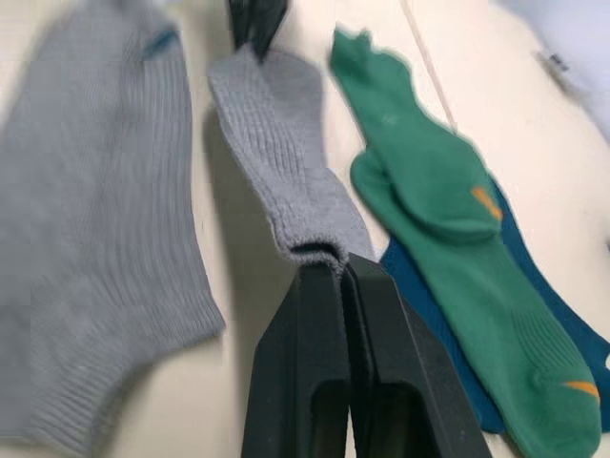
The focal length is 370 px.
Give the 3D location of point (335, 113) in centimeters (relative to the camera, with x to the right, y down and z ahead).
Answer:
(2.3, -8.6, 27.8)

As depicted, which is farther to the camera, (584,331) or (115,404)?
(584,331)

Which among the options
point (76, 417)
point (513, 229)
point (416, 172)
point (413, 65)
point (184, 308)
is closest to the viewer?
point (76, 417)

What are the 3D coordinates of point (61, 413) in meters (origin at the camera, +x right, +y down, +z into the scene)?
(-0.072, 0.055, 0.110)

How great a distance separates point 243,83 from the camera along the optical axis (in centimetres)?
17.4

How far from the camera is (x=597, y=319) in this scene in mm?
322

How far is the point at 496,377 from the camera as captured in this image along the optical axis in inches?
8.06

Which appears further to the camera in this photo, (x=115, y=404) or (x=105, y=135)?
(x=105, y=135)

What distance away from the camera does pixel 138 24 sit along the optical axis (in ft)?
0.699

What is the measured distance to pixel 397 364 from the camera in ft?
0.195

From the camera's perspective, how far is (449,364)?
0.208 ft

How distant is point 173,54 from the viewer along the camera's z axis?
21.2 centimetres

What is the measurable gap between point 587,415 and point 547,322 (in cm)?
5.2

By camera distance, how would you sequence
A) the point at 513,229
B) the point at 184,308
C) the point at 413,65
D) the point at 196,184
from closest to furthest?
the point at 184,308 → the point at 196,184 → the point at 513,229 → the point at 413,65

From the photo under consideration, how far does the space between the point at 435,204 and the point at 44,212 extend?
0.211 m

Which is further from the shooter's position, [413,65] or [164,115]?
[413,65]

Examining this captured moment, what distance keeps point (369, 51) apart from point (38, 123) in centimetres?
27.7

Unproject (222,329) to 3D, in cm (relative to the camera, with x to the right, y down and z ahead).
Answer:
(-3.2, 4.0, 14.7)

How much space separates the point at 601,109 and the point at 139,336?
2.567ft

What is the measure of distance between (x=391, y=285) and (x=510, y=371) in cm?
18.3

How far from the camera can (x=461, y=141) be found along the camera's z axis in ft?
0.945

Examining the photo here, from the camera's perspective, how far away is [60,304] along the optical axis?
12.3 centimetres
